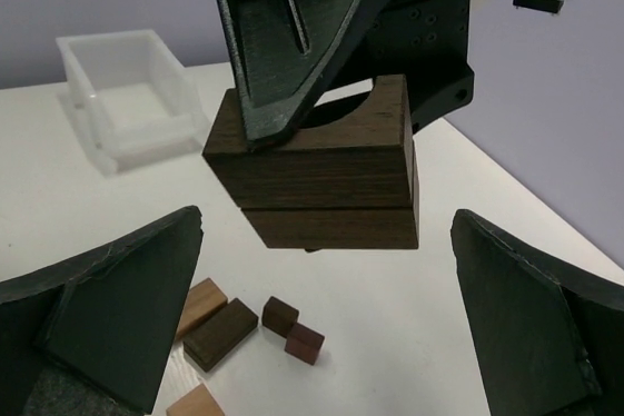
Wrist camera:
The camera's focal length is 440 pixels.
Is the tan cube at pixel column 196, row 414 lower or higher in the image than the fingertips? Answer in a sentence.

In the image, the tan cube at pixel column 196, row 414 appears lower than the fingertips.

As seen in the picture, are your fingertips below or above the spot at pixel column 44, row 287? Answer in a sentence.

The fingertips appear above the spot at pixel column 44, row 287 in the picture.

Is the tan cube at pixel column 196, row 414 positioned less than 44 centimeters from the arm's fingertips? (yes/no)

Yes.

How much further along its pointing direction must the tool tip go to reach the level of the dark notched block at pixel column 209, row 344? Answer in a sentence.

The axial distance from the jaws to the dark notched block at pixel column 209, row 344 is 33 millimeters.

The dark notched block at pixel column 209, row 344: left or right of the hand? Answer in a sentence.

With the gripper as reference, the dark notched block at pixel column 209, row 344 sits to the left.

